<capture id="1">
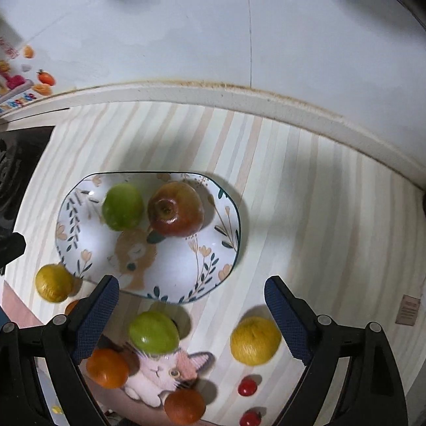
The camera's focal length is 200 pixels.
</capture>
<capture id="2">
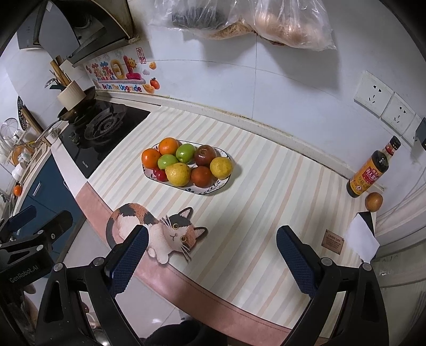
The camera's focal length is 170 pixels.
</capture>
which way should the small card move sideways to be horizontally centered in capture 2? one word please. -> left
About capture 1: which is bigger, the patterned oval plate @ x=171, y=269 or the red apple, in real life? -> the patterned oval plate
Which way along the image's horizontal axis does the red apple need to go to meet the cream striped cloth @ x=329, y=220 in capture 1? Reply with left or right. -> right
